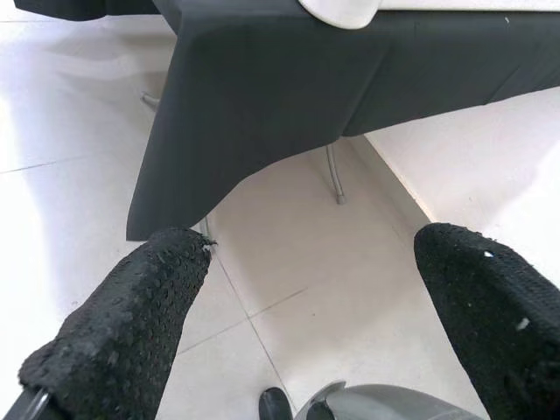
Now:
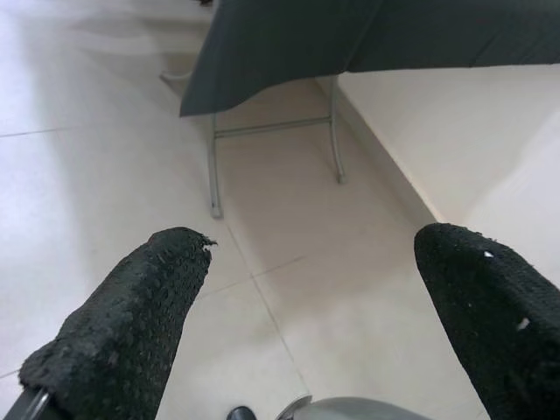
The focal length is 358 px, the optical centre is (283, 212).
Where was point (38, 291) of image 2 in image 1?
[15, 353]
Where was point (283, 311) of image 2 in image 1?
[282, 353]
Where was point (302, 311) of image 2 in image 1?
[303, 352]
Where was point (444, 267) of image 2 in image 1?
on the gripper
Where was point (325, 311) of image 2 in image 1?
[328, 349]
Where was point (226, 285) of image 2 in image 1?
[220, 329]
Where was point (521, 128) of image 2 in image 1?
[532, 145]
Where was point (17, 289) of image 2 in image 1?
out of view
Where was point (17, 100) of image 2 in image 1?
out of view
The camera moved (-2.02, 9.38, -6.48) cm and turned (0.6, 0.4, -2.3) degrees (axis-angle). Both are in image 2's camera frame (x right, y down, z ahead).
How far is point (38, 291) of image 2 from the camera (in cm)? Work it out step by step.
Match in image 1: (15, 353)
Lens distortion: small
Without the rotation = (15, 353) rotated by (-0.6, -0.4, 2.3) degrees = (4, 347)
Shift in y = 347 - 291 = 56 px
Pixels from centre = 347 - 212 = 135 px
Depth = (focal length * move down - pixels from centre * move ahead) / shift = (358 * 9.38 - 135 * (-6.48)) / 56 = (3358.04 - (-874.8)) / 56 = 4232.84 / 56 = 75.6 cm
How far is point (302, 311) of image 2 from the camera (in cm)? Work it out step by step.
Match in image 1: (303, 352)
Lens distortion: small
Without the rotation = (303, 352) rotated by (-0.6, -0.4, 2.3) degrees = (295, 357)
Shift in y = 357 - 311 = 46 px
Pixels from centre = 357 - 212 = 145 px
Depth = (focal length * move down - pixels from centre * move ahead) / shift = (358 * 9.38 - 145 * (-6.48)) / 46 = (3358.04 - (-939.6)) / 46 = 4297.64 / 46 = 93.4 cm
